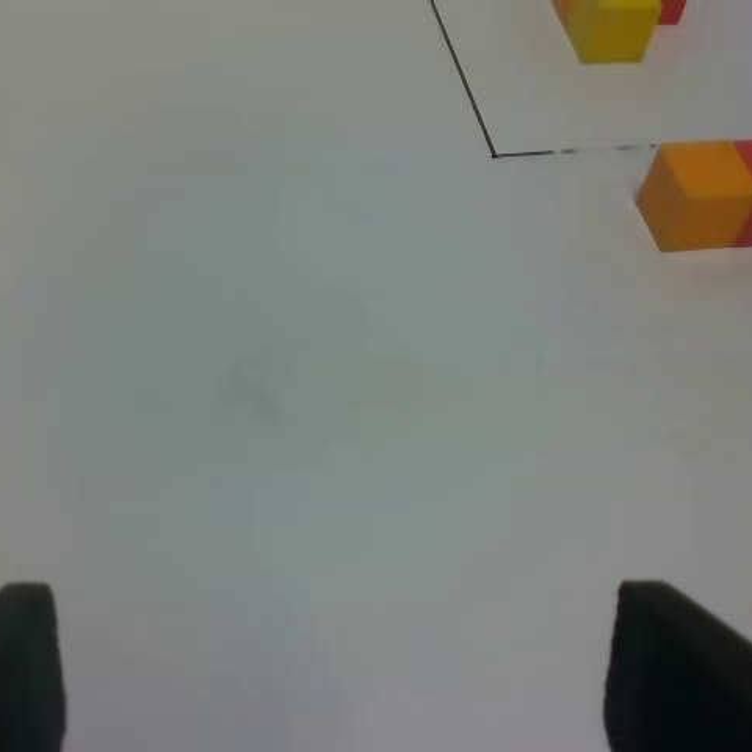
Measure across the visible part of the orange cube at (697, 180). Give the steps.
Physical size ~ 5.4 cm
Endpoints: (695, 144), (703, 248)
Size in pixels = sqrt((703 - 695)**2 + (248 - 144)**2) = 104 px
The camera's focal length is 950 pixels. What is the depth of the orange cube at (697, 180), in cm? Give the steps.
Depth = focal length * physical size / size in pixels = 950 * 5.4 / 104 = 49.3 cm
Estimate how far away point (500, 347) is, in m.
0.460
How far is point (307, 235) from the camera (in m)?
0.500
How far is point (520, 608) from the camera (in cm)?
38.0
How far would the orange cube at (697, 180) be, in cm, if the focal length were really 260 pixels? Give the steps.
Depth = focal length * physical size / size in pixels = 260 * 5.4 / 104 = 13.5 cm
